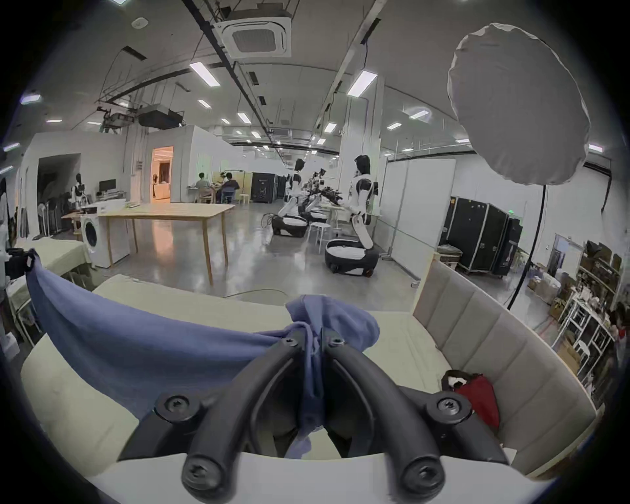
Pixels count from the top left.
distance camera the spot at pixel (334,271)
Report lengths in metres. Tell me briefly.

Approximately 2.41 m.

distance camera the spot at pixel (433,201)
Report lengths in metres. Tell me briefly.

Approximately 2.17 m.

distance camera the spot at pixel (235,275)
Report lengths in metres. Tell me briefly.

Approximately 2.03 m.

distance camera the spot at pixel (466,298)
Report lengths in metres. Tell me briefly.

Approximately 0.59 m.

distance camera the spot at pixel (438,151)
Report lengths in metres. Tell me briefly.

Approximately 6.23 m.

